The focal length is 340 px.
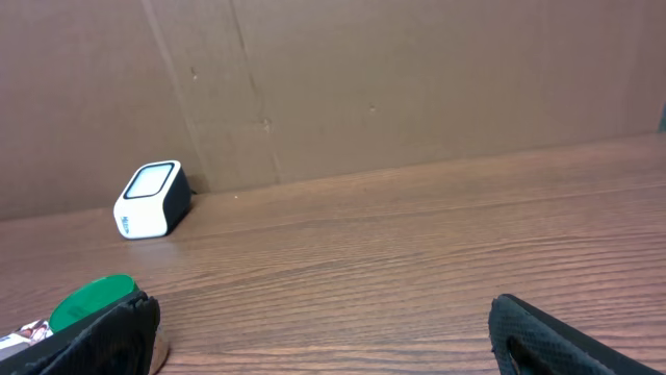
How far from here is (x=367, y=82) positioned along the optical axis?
0.567m

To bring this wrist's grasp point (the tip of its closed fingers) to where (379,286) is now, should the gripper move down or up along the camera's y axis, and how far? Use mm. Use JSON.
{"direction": "down", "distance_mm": 72}

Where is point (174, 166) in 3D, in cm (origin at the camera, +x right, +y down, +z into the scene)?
(-27.4, -3.5, 59.2)

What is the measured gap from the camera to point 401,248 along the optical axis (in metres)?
0.410

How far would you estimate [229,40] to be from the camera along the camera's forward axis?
0.552 metres

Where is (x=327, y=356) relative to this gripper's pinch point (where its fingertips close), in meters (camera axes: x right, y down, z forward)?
(-0.002, 0.114, 0.199)

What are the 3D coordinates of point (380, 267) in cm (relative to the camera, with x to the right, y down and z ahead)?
(5.7, 9.2, 38.5)

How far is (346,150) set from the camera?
62.4 cm

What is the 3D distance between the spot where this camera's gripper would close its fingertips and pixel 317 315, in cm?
26.2

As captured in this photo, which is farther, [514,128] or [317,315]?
[514,128]

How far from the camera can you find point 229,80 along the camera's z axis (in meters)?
0.583

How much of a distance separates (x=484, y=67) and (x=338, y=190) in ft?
1.016

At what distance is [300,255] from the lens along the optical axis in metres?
0.434

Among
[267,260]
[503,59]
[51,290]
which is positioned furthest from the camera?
[503,59]

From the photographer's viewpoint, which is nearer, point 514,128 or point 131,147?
point 514,128

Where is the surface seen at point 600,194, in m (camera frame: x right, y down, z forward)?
(0.352, 0.011, 0.435)

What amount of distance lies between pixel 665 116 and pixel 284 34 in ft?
2.094

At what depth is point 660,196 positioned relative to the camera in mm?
408

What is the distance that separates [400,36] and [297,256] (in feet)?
1.223

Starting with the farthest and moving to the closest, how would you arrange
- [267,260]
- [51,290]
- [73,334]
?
1. [51,290]
2. [267,260]
3. [73,334]

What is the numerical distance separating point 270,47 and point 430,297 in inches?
17.66

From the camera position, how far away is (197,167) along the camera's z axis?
0.665m

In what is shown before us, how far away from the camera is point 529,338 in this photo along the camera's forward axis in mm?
77

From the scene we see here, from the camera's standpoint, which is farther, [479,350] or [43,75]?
[43,75]

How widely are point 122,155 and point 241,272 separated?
0.424 metres

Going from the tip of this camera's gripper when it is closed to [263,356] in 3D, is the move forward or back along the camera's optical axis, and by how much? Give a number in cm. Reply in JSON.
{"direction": "forward", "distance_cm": 21.1}
